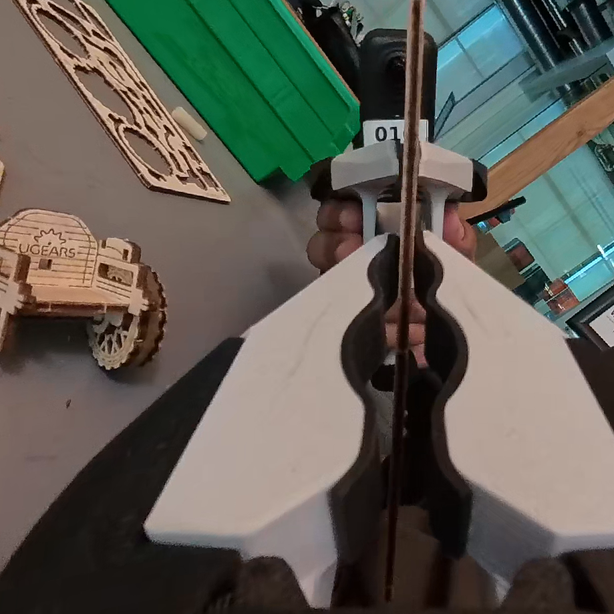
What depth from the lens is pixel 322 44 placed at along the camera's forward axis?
1.602m

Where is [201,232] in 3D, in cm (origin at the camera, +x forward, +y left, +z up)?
(32.0, 5.4, 4.2)

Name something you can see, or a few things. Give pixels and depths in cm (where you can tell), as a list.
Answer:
- small wooden sidecar assembly (63,286)
- green bin (188,13): 42.8 cm
- cut-out parts sheet (105,68): 34.8 cm

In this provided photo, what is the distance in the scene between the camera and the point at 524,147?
2.626 metres

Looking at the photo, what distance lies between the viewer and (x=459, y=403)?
0.259 feet

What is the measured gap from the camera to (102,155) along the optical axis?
0.936 ft

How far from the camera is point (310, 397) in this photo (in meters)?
0.085

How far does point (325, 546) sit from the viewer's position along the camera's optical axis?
7.2cm

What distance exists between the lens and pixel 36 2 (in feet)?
1.082

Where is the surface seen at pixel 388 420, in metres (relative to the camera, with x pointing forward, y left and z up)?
(0.385, -0.063, -0.081)

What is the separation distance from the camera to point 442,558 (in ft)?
0.828
